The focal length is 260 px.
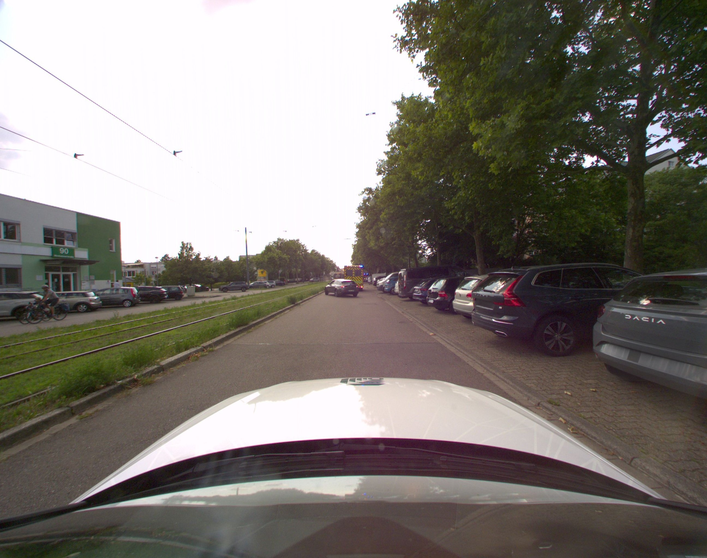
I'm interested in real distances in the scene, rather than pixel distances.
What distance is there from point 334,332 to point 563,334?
5.27m

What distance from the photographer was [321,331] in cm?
756

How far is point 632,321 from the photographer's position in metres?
2.98

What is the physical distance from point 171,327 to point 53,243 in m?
34.2

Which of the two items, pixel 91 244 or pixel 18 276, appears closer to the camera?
pixel 18 276

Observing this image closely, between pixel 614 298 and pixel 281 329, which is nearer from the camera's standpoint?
pixel 614 298

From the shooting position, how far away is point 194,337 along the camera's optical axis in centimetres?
688

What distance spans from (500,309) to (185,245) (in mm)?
49167

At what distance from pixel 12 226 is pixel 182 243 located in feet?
59.9

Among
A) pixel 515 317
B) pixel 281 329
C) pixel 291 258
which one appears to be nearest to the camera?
pixel 515 317

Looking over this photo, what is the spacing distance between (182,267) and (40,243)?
15414 millimetres

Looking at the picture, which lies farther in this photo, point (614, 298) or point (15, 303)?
point (15, 303)

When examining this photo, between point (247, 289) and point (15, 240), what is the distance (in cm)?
2261

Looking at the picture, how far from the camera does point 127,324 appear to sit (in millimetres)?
9916

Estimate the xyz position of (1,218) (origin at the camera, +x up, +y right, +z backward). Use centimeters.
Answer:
(485, -2974, -2204)

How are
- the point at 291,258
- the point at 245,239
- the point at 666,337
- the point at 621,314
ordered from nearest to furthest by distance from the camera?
the point at 666,337 → the point at 621,314 → the point at 245,239 → the point at 291,258

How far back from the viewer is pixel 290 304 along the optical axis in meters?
14.1

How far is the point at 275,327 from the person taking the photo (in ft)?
27.1

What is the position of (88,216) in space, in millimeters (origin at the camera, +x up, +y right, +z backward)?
(6713, -29943, -29364)

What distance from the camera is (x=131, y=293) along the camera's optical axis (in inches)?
806

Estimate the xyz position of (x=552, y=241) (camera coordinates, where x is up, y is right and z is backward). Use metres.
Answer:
(3.21, 17.76, -24.19)

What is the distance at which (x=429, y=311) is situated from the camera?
1139 cm

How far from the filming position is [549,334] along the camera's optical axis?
4.89 m
